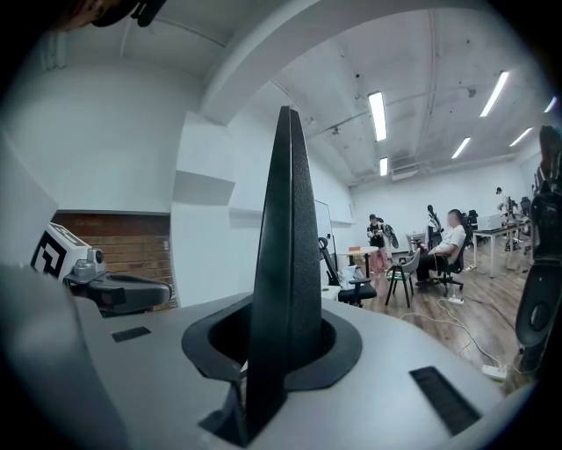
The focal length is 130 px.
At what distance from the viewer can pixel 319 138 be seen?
7.857 ft

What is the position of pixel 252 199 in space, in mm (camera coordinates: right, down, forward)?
(-262, -247, 1237)

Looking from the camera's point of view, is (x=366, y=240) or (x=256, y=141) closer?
(x=256, y=141)

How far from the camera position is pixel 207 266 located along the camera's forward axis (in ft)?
2.649

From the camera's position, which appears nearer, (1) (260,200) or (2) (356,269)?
(1) (260,200)

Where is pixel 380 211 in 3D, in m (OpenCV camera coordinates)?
(3.606, -0.489, 4.080)

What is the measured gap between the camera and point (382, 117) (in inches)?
55.83

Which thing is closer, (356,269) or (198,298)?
(198,298)

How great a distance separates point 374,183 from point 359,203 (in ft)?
3.189

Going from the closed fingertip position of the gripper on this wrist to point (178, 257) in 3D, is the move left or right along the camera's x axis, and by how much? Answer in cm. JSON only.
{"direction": "left", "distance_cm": 61.0}

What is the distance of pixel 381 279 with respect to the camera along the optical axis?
2.376 metres

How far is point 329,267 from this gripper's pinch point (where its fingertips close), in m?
1.599

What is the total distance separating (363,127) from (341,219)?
2.295 meters

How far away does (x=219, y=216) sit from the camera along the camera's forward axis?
0.931m

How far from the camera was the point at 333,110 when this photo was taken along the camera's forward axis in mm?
1831

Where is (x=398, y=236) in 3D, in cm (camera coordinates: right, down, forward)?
(398.9, 40.0, 359.9)

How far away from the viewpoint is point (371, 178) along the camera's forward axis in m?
4.330

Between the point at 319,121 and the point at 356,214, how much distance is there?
3.695m

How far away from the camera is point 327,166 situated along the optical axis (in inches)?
129.42

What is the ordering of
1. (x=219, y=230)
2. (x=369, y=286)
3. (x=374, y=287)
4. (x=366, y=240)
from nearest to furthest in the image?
1. (x=219, y=230)
2. (x=369, y=286)
3. (x=374, y=287)
4. (x=366, y=240)

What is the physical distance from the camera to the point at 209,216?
87.3 centimetres

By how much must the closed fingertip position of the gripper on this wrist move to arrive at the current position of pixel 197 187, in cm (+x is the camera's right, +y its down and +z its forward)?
(-52.5, -29.3, 65.0)

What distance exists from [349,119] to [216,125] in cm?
215.4

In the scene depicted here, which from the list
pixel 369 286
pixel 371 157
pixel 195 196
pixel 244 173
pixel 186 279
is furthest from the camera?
pixel 371 157

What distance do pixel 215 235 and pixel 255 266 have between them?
58.2 centimetres

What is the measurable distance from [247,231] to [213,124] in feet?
3.249

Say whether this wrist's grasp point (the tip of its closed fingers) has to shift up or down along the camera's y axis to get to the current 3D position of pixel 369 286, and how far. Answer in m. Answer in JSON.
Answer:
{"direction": "down", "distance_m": 0.715}
